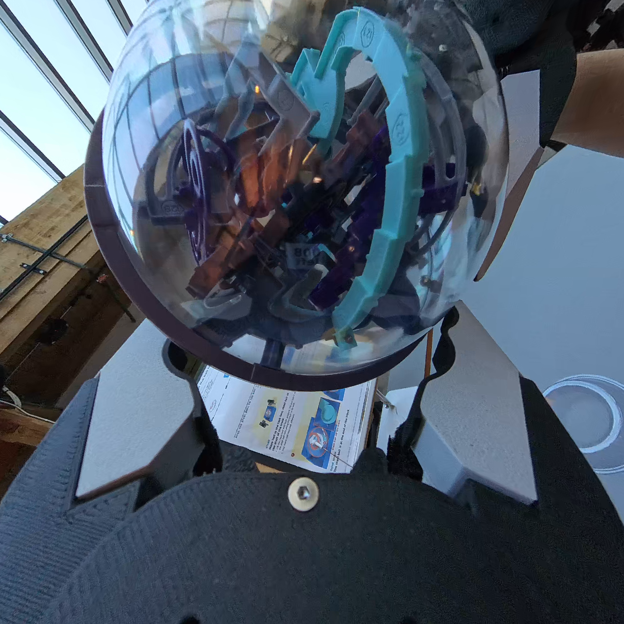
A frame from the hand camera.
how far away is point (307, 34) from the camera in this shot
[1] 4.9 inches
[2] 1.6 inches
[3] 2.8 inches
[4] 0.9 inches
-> [3] 2.8 inches
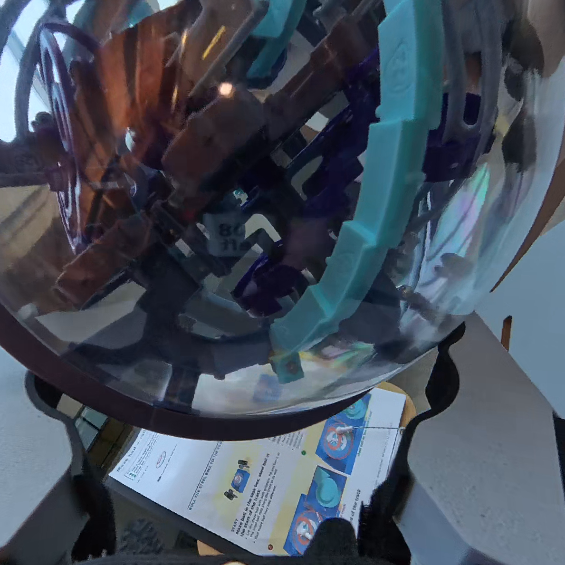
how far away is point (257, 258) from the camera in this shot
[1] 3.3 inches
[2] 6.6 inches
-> [1] 3.3 inches
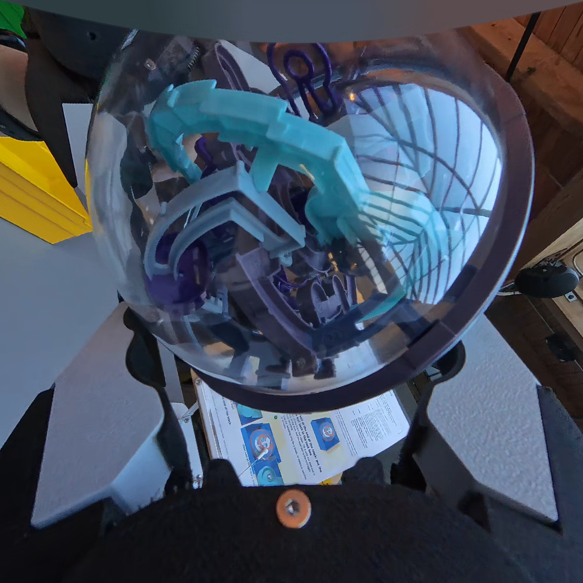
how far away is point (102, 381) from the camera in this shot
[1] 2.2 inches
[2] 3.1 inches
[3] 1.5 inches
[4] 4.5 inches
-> [2] 3.1 inches
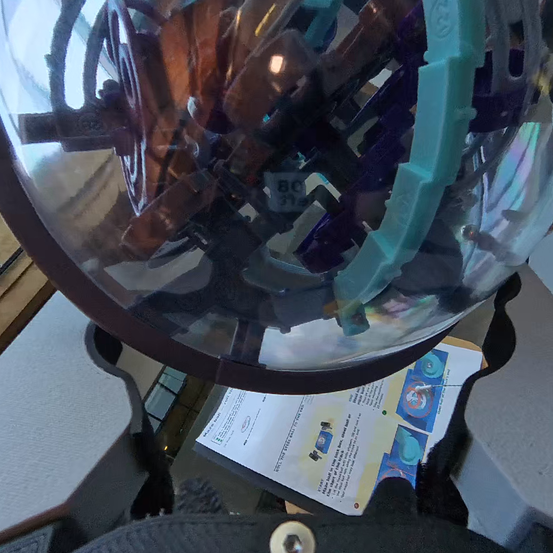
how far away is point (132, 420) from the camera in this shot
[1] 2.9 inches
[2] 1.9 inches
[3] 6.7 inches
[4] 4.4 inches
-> [1] 2.9 inches
